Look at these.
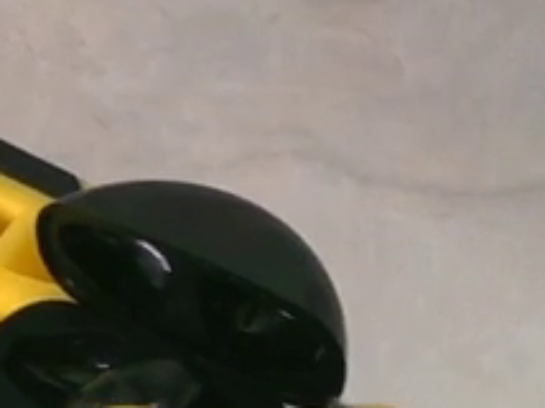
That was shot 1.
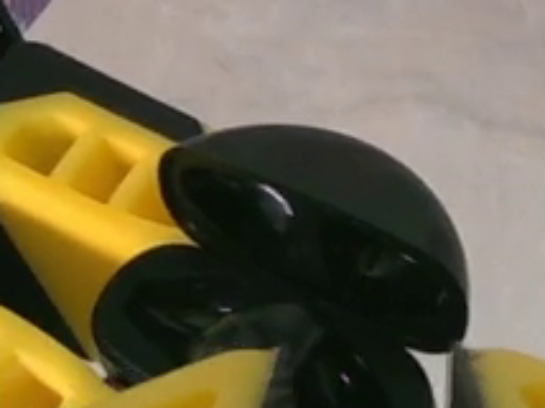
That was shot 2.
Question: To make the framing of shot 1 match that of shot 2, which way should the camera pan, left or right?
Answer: left

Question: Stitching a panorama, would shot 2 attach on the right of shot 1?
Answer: no

